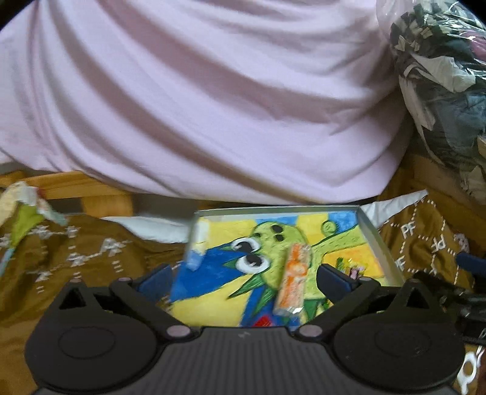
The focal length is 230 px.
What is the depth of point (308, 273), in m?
0.366
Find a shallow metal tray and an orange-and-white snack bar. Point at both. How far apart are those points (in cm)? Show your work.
Shallow metal tray: at (378, 243), depth ≈ 37.9 cm
Orange-and-white snack bar: at (292, 280), depth ≈ 32.0 cm
Difference across the image ≈ 19.2 cm
Depth difference = 37.9 - 32.0 = 5.9 cm
Straight-line distance = sqrt(difference across the image^2 + depth difference^2) = sqrt(19.2^2 + 5.9^2) = 20.1 cm
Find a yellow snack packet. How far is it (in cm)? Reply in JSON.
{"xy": [349, 267], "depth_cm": 35.3}
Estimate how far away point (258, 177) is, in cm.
41.1
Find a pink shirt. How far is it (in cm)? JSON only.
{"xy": [212, 107], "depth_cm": 39.5}
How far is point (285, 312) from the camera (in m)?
0.285
